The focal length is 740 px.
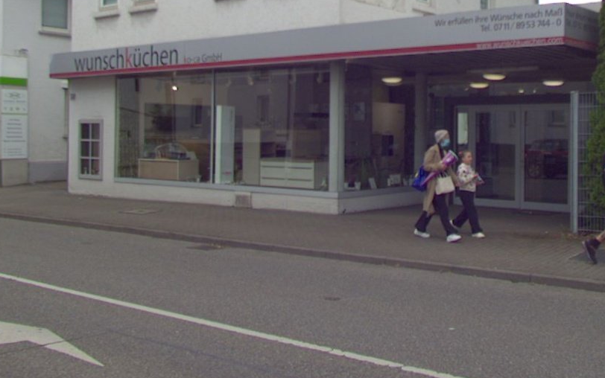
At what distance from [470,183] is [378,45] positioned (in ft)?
9.58

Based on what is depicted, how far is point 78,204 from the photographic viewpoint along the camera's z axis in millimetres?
16556

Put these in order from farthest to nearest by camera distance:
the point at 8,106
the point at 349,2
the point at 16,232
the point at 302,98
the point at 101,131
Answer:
1. the point at 8,106
2. the point at 302,98
3. the point at 101,131
4. the point at 349,2
5. the point at 16,232

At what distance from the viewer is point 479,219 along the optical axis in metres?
11.2

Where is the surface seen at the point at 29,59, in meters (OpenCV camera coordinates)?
(-8.24, -3.84, 22.71)

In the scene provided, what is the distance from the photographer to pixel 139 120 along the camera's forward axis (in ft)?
62.3

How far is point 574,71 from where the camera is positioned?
58.0ft

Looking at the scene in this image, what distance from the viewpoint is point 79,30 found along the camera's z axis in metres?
19.4

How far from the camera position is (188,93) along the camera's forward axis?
2013 cm

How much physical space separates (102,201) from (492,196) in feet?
28.0

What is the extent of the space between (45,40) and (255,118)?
754 centimetres

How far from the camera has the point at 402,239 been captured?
10693 millimetres

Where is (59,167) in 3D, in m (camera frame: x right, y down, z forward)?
(-7.56, -0.68, 23.67)

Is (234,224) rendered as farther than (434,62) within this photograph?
No

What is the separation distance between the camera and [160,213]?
1456 centimetres

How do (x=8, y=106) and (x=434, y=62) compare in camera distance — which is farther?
(x=8, y=106)

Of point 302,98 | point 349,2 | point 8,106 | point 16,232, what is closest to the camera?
point 16,232

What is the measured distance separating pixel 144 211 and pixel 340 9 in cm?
545

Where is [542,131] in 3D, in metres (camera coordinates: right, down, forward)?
(5.66, -1.32, 17.23)

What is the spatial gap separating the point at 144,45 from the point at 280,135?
4.45 metres

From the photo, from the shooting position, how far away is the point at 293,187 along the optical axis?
1461cm

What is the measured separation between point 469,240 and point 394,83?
13.2 metres

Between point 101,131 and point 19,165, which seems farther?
point 19,165
